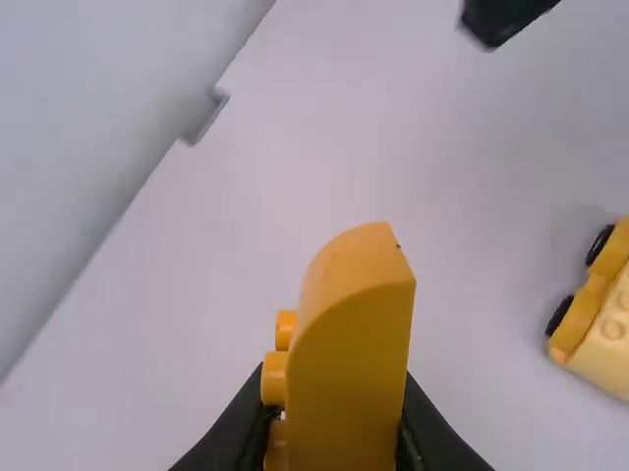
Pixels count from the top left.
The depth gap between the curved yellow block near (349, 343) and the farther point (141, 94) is 31.3 centimeters.
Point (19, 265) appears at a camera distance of 36.3 centimeters.
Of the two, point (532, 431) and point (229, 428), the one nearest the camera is point (229, 428).
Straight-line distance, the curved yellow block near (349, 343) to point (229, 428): 2.3 centimeters.
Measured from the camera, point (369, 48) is 34.7 centimeters away.
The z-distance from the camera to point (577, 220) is 23.9 centimeters.
